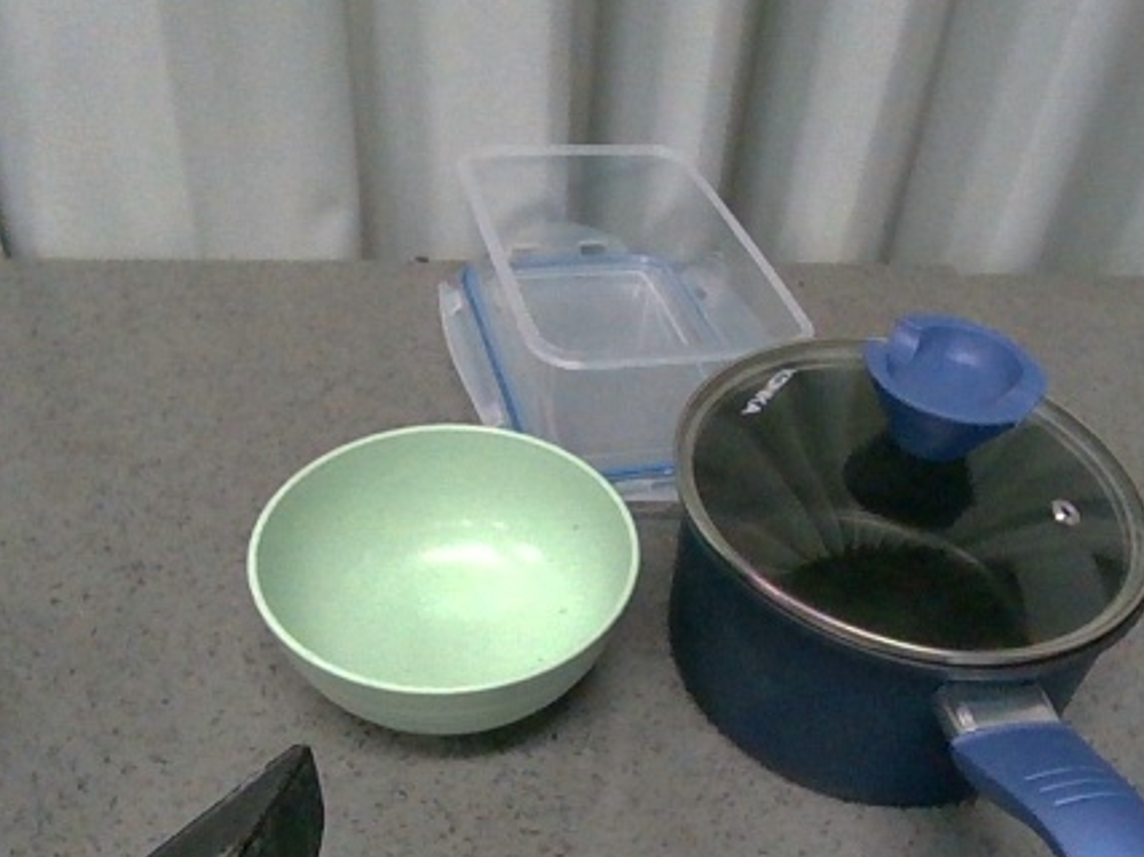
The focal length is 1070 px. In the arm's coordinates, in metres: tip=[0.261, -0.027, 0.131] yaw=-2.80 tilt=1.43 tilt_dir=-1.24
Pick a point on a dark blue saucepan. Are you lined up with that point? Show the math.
Dark blue saucepan: at (931, 494)
Where the gripper would land, going straight down: below the image
Offset right in the image ≈ 0.099 m
Offset up in the image ≈ 0.233 m
Image right, in the arm's axes = (cos(yaw), sin(yaw)) = (cos(-2.80), sin(-2.80)) = (-0.942, -0.335)
Image up, in the arm's axes = (-sin(yaw), cos(yaw)) = (0.335, -0.942)
Move = offset right × image right + offset up × image up = 0.099 × (-0.942, -0.335) + 0.233 × (0.335, -0.942) = (-0.015, -0.253) m
New position = tip + move = (0.261, -0.027) + (-0.015, -0.253) = (0.246, -0.280) m
Distance to move = √((-0.015)² + (-0.253)²) = 0.253 m
Lined up (within 0.02 m)? 0.253 ≥ 0.02, so no
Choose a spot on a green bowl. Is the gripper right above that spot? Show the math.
Green bowl: at (443, 571)
Where the gripper would land, going straight down: below the image
Offset right in the image ≈ -0.076 m
Offset up in the image ≈ 0.259 m
Image right, in the arm's axes = (cos(yaw), sin(yaw)) = (cos(-2.80), sin(-2.80)) = (-0.942, -0.335)
Image up, in the arm's axes = (-sin(yaw), cos(yaw)) = (0.335, -0.942)
Move = offset right × image right + offset up × image up = -0.076 × (-0.942, -0.335) + 0.259 × (0.335, -0.942) = (0.158, -0.219) m
New position = tip + move = (0.261, -0.027) + (0.158, -0.219) = (0.419, -0.246) m
Distance to move = √(0.158² + (-0.219)²) = 0.270 m
Lined up (within 0.02 m)? 0.270 ≥ 0.02, so no
